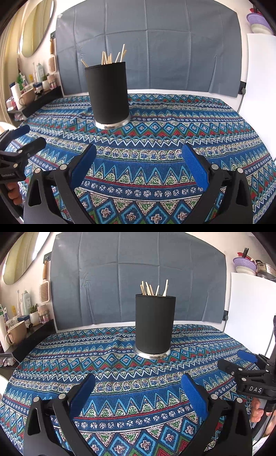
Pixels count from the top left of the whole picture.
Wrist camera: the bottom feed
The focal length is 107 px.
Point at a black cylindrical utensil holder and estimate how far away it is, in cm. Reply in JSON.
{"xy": [154, 325], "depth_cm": 24.7}
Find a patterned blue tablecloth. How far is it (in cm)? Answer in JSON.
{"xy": [121, 396], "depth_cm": 18.0}
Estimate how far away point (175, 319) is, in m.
0.587
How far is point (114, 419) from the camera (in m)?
0.136
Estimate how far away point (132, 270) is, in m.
0.419
